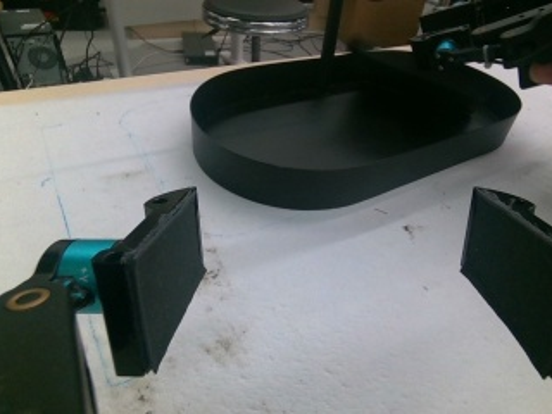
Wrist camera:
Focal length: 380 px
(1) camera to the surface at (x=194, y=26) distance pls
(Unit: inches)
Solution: 84.0
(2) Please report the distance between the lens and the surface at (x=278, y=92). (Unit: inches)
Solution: 13.3
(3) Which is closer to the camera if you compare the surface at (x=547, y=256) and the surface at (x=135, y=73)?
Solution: surface at (x=547, y=256)
